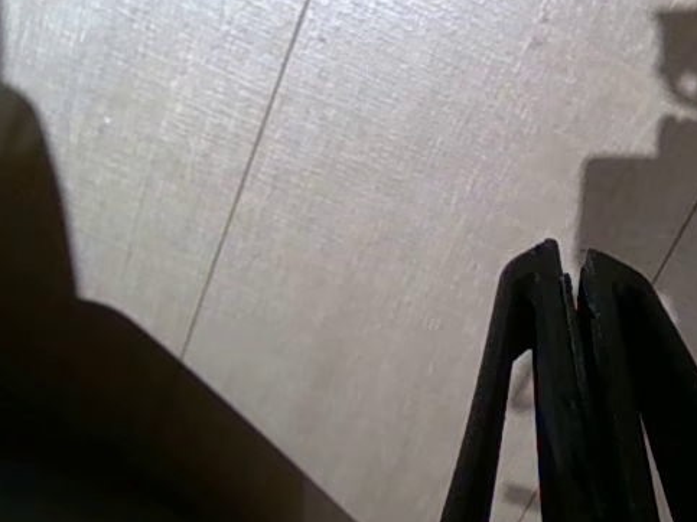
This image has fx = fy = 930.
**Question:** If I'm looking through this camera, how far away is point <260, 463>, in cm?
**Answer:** ~51.2 centimetres

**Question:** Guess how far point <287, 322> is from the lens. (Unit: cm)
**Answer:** ~47.9 centimetres

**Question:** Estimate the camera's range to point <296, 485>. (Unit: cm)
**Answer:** ~51.4 centimetres

